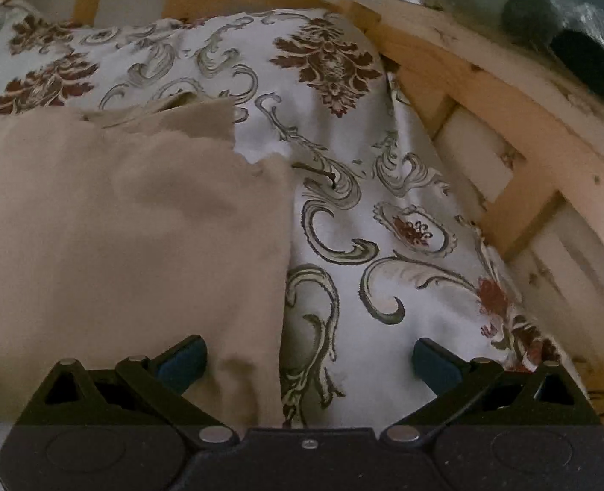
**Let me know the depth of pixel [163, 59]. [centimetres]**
32.7 cm

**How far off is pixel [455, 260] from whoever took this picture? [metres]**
0.191 m

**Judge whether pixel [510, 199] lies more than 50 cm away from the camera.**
no

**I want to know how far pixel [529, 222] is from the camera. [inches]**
9.2 in

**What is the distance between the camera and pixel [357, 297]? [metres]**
0.157 m

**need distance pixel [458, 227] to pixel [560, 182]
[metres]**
0.111 m

